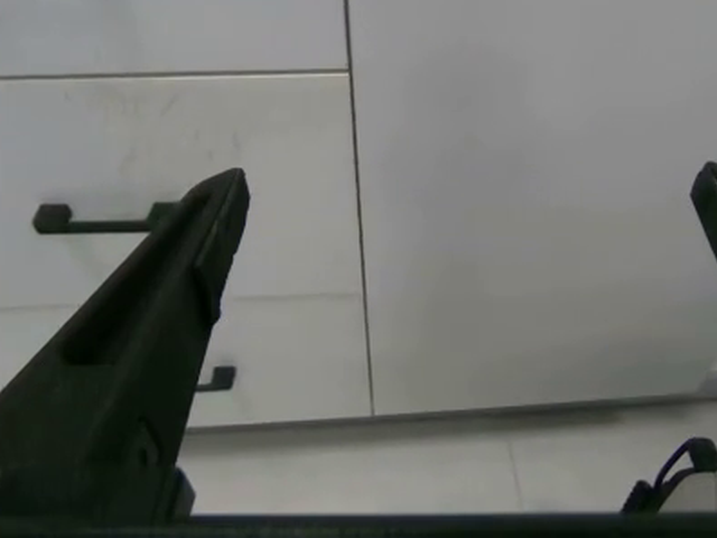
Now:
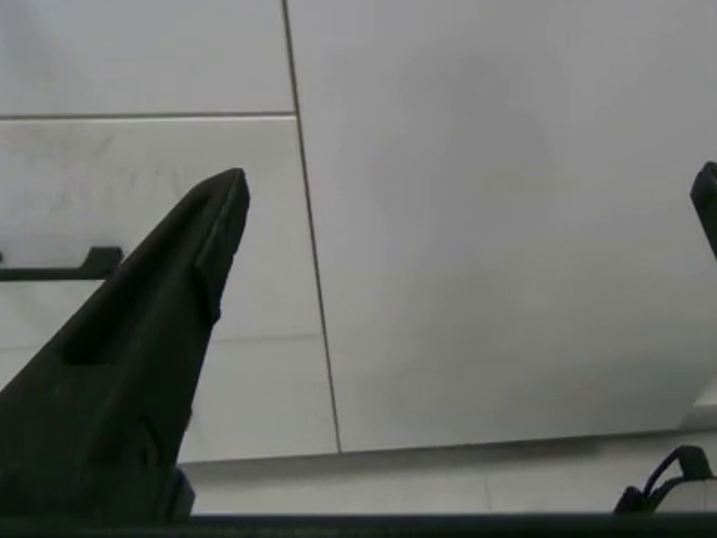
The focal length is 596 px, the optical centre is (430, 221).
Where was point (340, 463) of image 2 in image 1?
[372, 427]
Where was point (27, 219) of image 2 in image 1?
[97, 175]
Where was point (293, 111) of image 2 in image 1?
[346, 68]
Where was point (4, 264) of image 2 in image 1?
[75, 218]
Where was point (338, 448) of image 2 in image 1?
[371, 412]
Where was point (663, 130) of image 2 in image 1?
[685, 86]
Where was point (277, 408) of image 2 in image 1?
[316, 369]
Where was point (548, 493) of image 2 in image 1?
[571, 459]
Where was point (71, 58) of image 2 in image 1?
[148, 18]
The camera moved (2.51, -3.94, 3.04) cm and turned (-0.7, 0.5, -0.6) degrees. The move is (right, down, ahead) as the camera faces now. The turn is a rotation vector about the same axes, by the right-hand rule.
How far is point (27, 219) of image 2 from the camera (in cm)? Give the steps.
In image 1: (97, 175)
Lens distortion: small
Without the rotation = (97, 175) rotated by (0.7, -0.5, 0.6) degrees = (90, 164)
Parallax in x = 90 - 27 = 63 px
Pixels from centre = 90 - 430 = -340 px
Depth = (focal length × move right - pixels from centre × move ahead) / parallax = (596 × 2.51 - (-340) × 3.04) / 63 = (1495.96 - (-1033.6)) / 63 = 2529.56 / 63 = 40.2 cm
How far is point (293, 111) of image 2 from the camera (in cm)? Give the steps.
In image 1: (346, 68)
Lens distortion: small
Without the rotation = (346, 68) rotated by (0.7, -0.5, 0.6) degrees = (342, 59)
Parallax in y = 59 - 111 = -52 px
Pixels from centre = 59 - 221 = -162 px
Depth = (focal length × move down - pixels from centre × move ahead) / parallax = (596 × (-3.94) - (-162) × 3.04) / (-52) = (-2348.24 - (-492.48)) / (-52) = -1855.76 / (-52) = 35.7 cm
